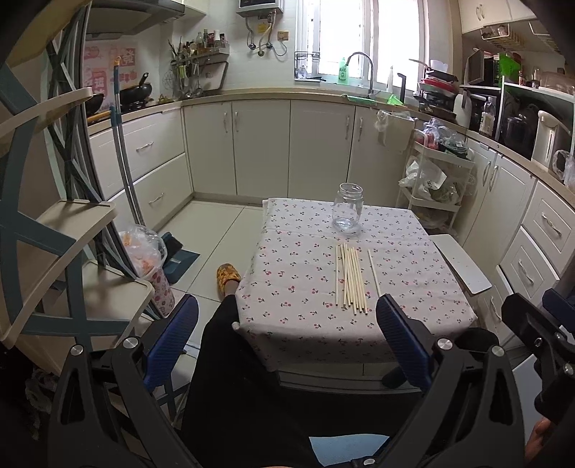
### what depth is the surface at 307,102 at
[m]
I'd estimate 1.11 m.

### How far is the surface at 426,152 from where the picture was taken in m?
It's roughly 0.89 m from the lens.

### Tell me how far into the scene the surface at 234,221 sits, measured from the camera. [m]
The surface at 234,221 sits about 1.44 m away.

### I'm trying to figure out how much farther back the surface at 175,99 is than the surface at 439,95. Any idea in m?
Roughly 0.48 m farther from the camera.

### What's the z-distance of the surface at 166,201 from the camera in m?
1.31 m or so.

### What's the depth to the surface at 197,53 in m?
It's roughly 1.27 m from the lens.

